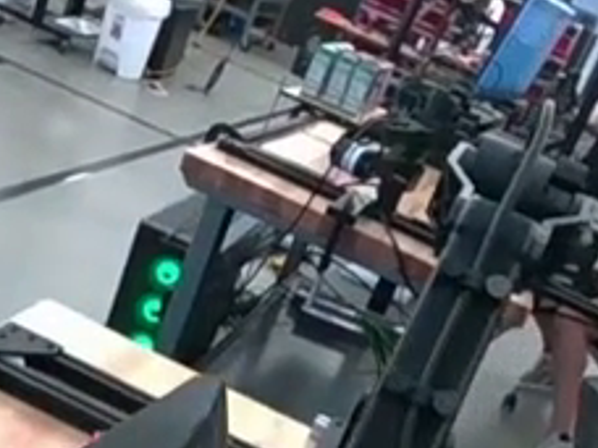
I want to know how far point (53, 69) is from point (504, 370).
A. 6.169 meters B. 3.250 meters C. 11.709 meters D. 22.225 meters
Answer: B
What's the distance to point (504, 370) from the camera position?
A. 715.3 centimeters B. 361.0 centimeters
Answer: B
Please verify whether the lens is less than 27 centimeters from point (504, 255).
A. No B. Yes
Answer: A
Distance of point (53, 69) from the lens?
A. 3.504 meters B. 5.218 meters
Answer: B
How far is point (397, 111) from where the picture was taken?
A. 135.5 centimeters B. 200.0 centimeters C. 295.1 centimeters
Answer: B
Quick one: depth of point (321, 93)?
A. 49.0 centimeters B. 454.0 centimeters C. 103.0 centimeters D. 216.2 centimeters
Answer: D
